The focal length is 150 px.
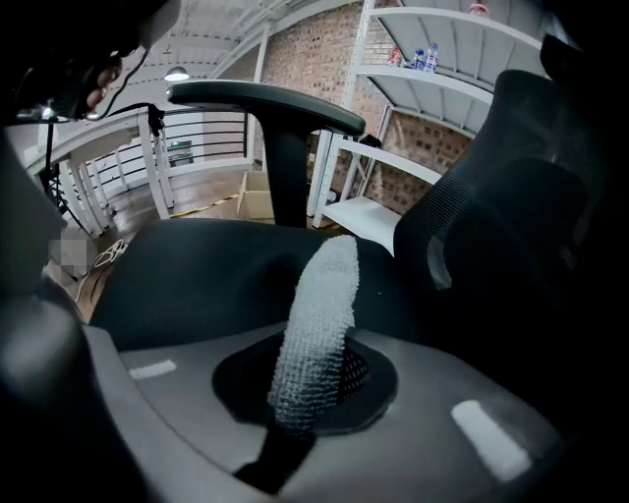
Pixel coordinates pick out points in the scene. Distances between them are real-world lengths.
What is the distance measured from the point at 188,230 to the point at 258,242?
9.5cm

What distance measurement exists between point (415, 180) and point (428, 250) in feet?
3.909

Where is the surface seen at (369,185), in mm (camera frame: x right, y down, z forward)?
(554, -604, 1309)

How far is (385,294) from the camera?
190 millimetres

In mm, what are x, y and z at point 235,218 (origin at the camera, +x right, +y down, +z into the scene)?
(-574, -224, 1044)

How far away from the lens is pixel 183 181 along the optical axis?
1.517 metres

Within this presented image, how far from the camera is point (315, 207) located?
1182 mm

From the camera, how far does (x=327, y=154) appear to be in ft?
3.022

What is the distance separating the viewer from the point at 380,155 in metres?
0.613

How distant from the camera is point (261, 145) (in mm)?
2188

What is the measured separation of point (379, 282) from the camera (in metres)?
0.201

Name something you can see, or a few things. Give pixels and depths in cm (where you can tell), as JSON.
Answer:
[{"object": "pale grey knitted cloth", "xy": [317, 323]}, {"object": "seat", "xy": [187, 279], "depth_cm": 11.9}]

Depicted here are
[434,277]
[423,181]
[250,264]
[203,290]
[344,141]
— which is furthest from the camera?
[423,181]

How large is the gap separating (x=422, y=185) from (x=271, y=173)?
131.1 cm

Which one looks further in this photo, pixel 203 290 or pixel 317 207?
pixel 317 207

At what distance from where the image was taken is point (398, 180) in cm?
111.0

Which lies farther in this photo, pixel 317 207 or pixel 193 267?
pixel 317 207

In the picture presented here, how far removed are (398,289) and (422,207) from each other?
0.476 ft
